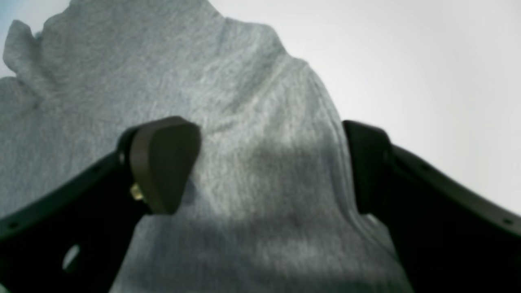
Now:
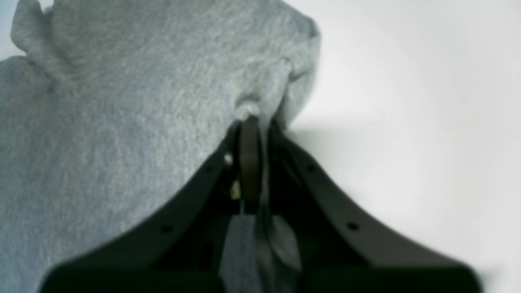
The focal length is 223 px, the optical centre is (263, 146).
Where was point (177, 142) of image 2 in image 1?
hidden
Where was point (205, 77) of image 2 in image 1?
[175, 87]
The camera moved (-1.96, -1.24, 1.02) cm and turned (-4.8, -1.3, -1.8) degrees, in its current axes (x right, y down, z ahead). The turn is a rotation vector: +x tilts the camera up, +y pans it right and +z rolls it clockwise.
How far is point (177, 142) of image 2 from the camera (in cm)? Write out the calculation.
Match in image 1: hidden, so can't triangulate
Estimated depth ≈ 14.1 cm
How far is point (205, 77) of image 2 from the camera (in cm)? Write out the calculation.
Match in image 1: (175, 87)
Lens distortion: small
Without the rotation = (175, 87) rotated by (4.8, 1.3, 1.8) degrees = (181, 64)
Disparity in x = 181 - 205 = -24 px
Pixels from centre = 181 - 263 = -82 px
Depth = (focal length * move right - pixels from centre * move ahead) / disparity = (223 * (-1.96) - (-82) * 1.02) / (-24) = (-437.08 - (-83.64)) / (-24) = -353.44 / (-24) = 14.7 cm
